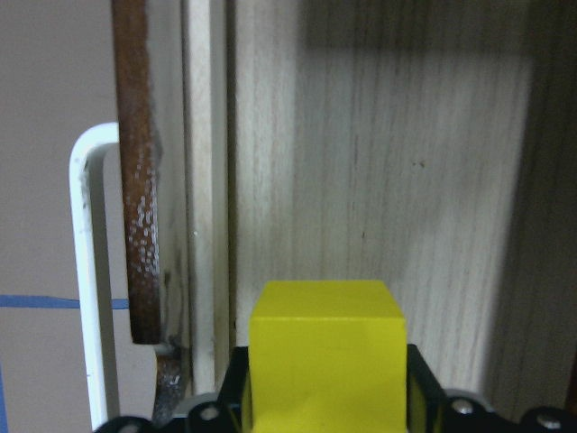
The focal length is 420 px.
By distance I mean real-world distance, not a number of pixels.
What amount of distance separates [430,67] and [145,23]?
119mm

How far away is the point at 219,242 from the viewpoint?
0.164 metres

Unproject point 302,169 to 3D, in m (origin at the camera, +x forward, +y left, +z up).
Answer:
(0.183, -0.005, 0.021)

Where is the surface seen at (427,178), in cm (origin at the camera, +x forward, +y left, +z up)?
(18.6, -6.1, 1.8)

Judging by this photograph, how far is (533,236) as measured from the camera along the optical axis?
0.193 metres

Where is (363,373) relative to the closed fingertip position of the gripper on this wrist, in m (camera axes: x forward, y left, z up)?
(-0.029, -0.010, 0.009)

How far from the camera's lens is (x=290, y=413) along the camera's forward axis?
134 mm

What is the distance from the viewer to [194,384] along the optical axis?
0.158 m

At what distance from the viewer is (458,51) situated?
6.87 inches

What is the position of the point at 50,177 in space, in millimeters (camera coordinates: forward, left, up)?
(302, 174, 30)

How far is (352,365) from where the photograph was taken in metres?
0.132

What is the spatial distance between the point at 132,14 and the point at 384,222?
0.129m

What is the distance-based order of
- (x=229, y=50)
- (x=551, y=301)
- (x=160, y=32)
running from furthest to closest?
(x=551, y=301) → (x=229, y=50) → (x=160, y=32)

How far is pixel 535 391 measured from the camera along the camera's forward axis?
0.210m

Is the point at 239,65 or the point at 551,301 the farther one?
the point at 551,301

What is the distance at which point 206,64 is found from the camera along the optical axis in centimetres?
13.3

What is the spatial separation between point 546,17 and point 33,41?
0.992ft

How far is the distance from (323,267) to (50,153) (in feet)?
0.736

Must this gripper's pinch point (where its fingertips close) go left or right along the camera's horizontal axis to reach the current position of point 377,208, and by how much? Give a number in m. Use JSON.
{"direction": "right", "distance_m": 0.026}

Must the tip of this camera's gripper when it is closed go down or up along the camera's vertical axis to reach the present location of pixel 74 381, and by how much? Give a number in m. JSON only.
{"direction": "down", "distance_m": 0.074}

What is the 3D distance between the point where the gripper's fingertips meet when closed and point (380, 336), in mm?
39

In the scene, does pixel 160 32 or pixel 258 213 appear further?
pixel 258 213

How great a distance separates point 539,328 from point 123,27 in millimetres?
216

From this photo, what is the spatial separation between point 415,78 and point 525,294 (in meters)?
0.115

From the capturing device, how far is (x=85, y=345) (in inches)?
6.64

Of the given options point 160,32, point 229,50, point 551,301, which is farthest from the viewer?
point 551,301

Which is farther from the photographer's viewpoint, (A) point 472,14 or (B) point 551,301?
(B) point 551,301
